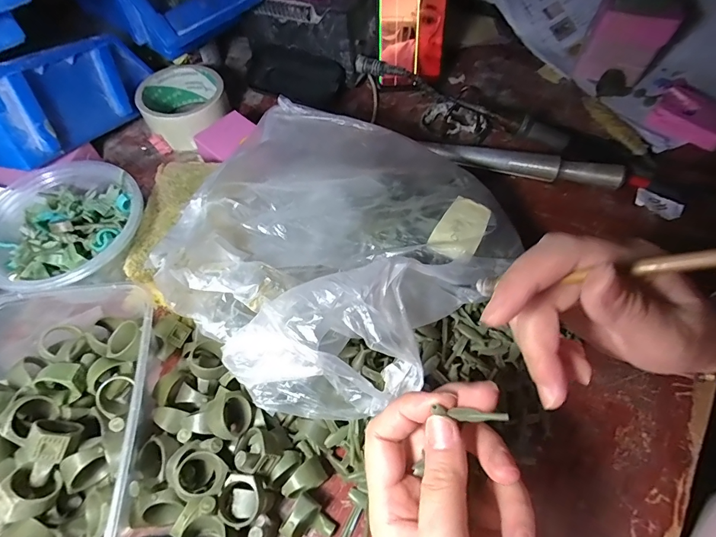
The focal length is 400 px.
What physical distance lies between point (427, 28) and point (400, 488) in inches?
16.98

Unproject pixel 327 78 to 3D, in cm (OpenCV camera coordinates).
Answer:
(-3.3, -20.6, 43.2)

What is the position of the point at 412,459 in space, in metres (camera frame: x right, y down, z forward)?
(0.029, 0.101, 0.211)

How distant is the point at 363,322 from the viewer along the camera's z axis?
0.735ft

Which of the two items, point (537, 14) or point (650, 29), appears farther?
point (537, 14)

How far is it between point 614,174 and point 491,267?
0.640ft

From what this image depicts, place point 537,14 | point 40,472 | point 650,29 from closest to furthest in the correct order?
point 40,472 → point 650,29 → point 537,14

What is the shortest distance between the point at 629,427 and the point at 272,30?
0.50 m

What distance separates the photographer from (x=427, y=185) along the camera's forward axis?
1.050 feet

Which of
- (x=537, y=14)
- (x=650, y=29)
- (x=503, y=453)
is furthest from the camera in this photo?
(x=537, y=14)

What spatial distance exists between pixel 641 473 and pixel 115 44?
0.55 metres

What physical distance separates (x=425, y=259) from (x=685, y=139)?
13.92 inches

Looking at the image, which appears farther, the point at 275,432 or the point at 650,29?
the point at 650,29

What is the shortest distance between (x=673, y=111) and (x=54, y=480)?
614mm

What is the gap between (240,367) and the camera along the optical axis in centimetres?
22.8

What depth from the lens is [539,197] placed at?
386mm

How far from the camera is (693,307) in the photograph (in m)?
0.18

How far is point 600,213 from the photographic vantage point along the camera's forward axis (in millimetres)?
375

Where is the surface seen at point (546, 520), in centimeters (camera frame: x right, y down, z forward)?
(11.8, 15.7, 24.8)

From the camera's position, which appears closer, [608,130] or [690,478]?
[690,478]

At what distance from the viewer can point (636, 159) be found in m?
0.40

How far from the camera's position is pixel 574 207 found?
1.245 feet

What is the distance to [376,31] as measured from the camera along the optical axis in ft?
1.43
